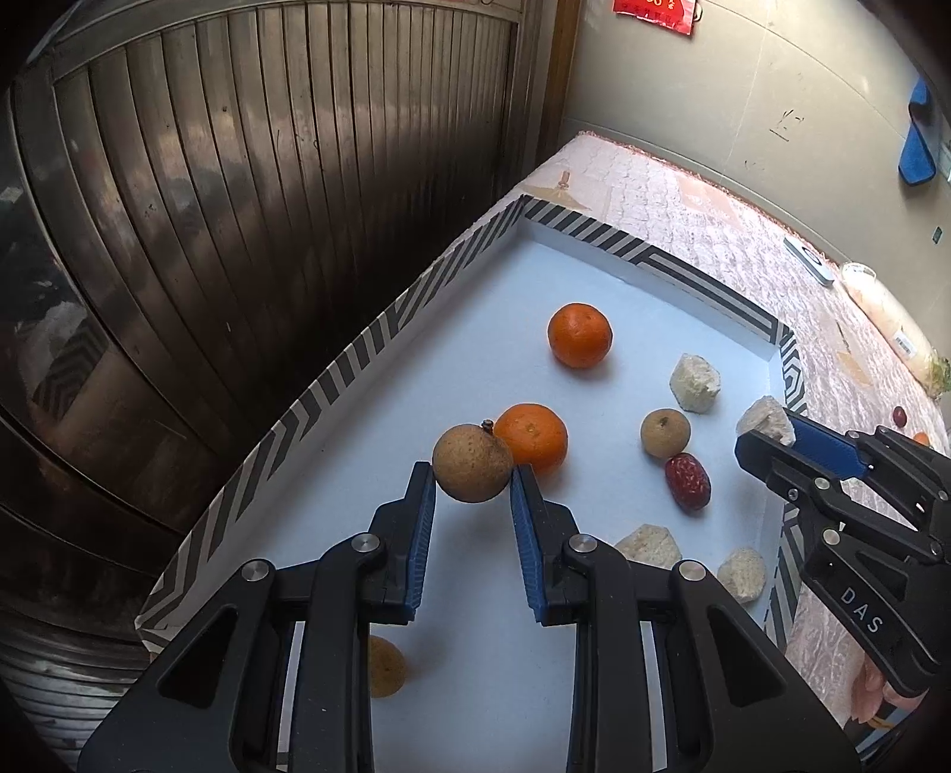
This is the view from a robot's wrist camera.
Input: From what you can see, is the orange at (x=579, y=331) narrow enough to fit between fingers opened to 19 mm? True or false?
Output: False.
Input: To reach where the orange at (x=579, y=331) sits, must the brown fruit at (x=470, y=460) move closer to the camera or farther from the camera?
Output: farther
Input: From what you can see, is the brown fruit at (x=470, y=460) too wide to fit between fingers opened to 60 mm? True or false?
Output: False.
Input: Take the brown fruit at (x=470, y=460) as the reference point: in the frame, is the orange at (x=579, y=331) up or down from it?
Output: up
